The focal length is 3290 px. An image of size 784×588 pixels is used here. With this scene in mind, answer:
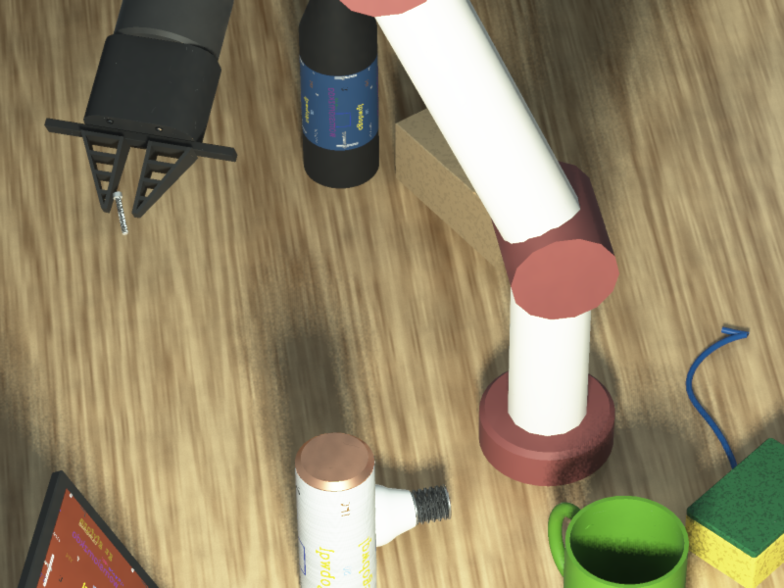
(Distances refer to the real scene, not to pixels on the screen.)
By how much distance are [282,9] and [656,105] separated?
12.91 inches

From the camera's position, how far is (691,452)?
7.768 ft

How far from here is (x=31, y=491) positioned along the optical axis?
234.6 cm

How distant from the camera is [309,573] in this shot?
223.7cm

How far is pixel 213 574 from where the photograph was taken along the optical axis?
2288 millimetres

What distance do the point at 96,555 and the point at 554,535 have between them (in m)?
0.324

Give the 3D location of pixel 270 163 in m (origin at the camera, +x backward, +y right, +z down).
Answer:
(-2.597, -0.096, -0.103)

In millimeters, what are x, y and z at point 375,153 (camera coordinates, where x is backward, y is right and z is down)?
(-2573, -13, -110)

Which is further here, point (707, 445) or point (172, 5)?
point (707, 445)

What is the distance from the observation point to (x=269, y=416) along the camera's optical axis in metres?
2.397

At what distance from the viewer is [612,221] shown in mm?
2544

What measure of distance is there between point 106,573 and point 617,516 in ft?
1.137

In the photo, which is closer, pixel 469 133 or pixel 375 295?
pixel 469 133

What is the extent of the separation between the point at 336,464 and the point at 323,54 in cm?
42.2

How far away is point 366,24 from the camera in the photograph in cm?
248.2

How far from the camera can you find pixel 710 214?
2.549 m

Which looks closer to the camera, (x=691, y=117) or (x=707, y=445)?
(x=707, y=445)
